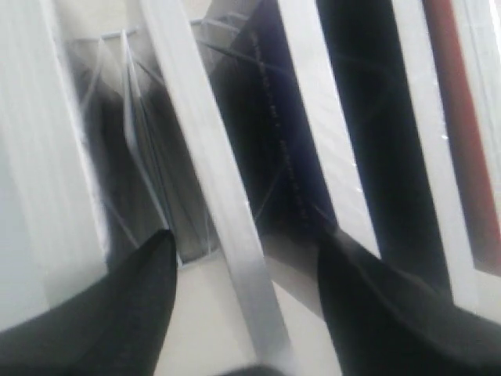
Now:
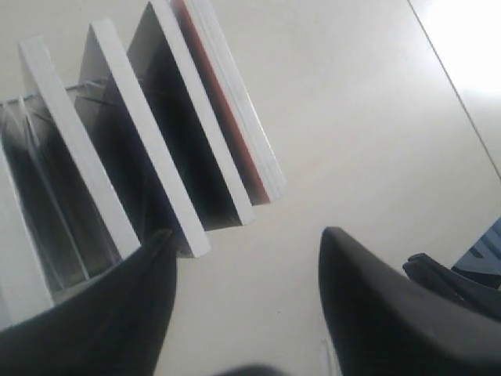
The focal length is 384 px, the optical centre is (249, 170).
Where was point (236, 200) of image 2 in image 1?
[455, 270]
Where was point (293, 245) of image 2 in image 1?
hidden
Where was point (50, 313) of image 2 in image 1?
on the gripper
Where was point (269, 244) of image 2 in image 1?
hidden
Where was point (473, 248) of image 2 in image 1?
out of view
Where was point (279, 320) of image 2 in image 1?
hidden
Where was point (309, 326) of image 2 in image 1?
hidden
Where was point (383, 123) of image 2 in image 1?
out of view
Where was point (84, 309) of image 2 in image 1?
on the gripper
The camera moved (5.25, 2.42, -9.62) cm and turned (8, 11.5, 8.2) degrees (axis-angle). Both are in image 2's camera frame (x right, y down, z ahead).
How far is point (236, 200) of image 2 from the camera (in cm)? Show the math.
In image 1: (455, 270)
Lens distortion: small
With the camera's turn undone = (455, 270) rotated by (-8, -11.5, -8.2) degrees = (385, 294)
Disparity in x = 385 − 236 = 149 px
Pixels from centre = 385 − 249 = 136 px
Depth = (focal length × move right − pixels from centre × move ahead) ÷ disparity = (384 × 5.25 − 136 × (-9.62)) ÷ 149 = (2016 − (-1308.32)) ÷ 149 = 3324.32 ÷ 149 = 22.3 cm
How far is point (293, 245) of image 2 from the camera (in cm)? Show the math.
In image 1: hidden, so can't triangulate
Depth by eye ≈ 46.5 cm
